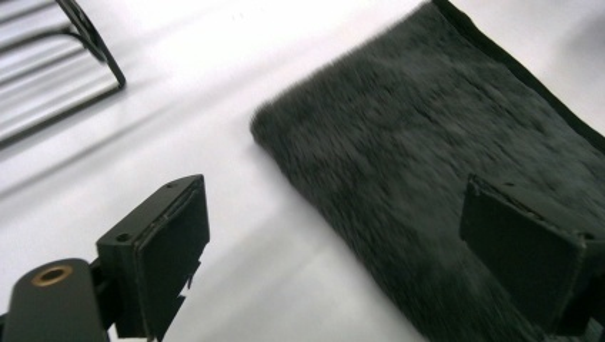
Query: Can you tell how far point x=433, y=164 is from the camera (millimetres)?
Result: 146
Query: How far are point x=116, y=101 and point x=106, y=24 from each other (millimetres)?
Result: 62
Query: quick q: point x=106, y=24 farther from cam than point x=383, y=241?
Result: yes
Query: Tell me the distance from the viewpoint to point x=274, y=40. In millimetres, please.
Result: 200
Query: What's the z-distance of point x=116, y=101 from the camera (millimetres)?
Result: 171
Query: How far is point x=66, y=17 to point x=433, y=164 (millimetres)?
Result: 235
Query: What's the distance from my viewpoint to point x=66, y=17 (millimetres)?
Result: 193
